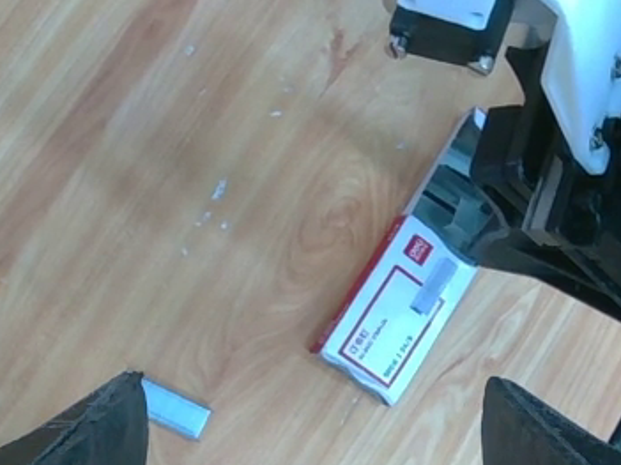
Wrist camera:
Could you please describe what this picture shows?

A small open red-and-white box lies on a wood-grain surface with a small silvery strip to its left, black-and-white mechanical parts at the upper right and gripper fingertips at the bottom corners.

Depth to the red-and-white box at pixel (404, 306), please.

0.304 m

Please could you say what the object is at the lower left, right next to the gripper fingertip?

A small silvery strip, possibly staples

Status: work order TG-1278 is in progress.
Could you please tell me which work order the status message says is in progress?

The work order in progress is TG-1278.

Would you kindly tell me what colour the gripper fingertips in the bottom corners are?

They are black or dark grey.

